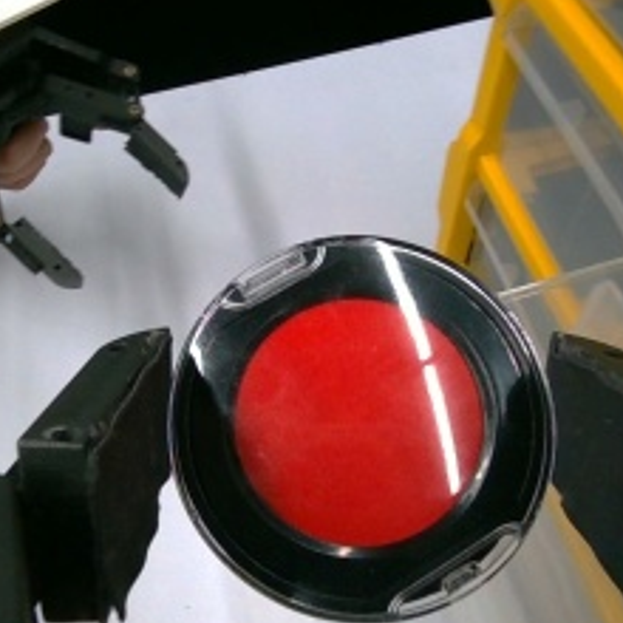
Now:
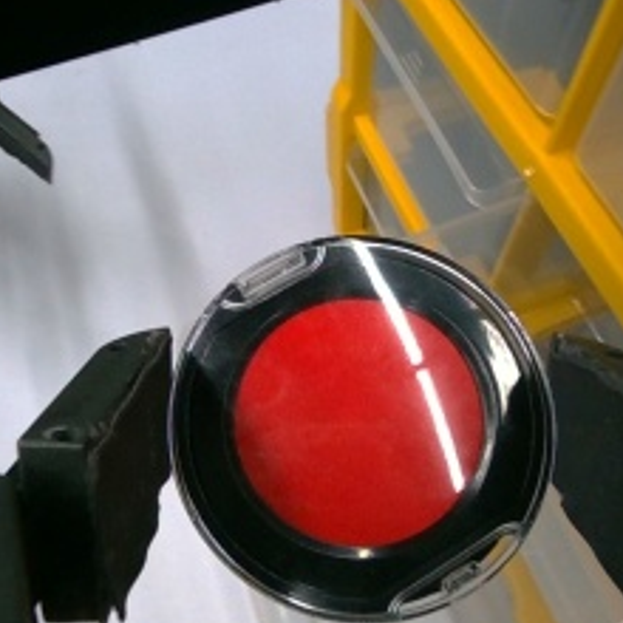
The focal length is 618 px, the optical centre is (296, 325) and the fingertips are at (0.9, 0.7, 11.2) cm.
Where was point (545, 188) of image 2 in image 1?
out of view
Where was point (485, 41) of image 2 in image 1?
out of view
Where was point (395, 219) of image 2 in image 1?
[516, 256]
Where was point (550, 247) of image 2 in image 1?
out of view
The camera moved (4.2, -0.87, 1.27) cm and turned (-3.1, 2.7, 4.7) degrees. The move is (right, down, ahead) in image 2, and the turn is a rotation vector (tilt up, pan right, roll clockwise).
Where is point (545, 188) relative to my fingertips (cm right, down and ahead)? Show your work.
Match in image 1: out of view, so can't triangulate
Estimated depth ≈ 16.3 cm
Right of the camera = (x - centre x) × depth / focal length = (545 - 296) × 16.3 / 618 = 6.6 cm
Down from the camera = (y - centre y) × depth / focal length = (188 - 325) × 16.3 / 618 = -3.6 cm
From the fingertips = (right, down, depth) - fingertips = (6.6, -3.6, 16.3) - (0.9, 0.7, 11.2) = (5.7, -4.3, 5.1) cm
Is that point where the fingertips would close? no
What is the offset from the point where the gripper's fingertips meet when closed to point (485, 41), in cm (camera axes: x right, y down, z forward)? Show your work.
Match in image 1: out of view, so can't triangulate
Estimated depth ≈ 17.6 cm
Right of the camera = (x - centre x) × depth / focal length = (485 - 296) × 17.6 / 618 = 5.4 cm
Down from the camera = (y - centre y) × depth / focal length = (41 - 325) × 17.6 / 618 = -8.1 cm
From the fingertips = (right, down, depth) - fingertips = (5.4, -8.1, 17.6) - (0.9, 0.7, 11.2) = (4.5, -8.8, 6.4) cm
Is that point where the fingertips would close? no
